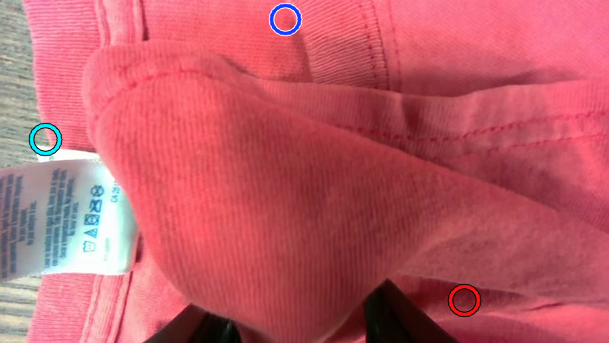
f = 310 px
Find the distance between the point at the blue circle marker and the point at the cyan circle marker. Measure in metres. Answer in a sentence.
The Euclidean distance from the point at the blue circle marker to the point at the cyan circle marker measures 0.069 metres.
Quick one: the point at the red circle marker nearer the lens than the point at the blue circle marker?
No
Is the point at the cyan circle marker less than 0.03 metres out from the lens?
No
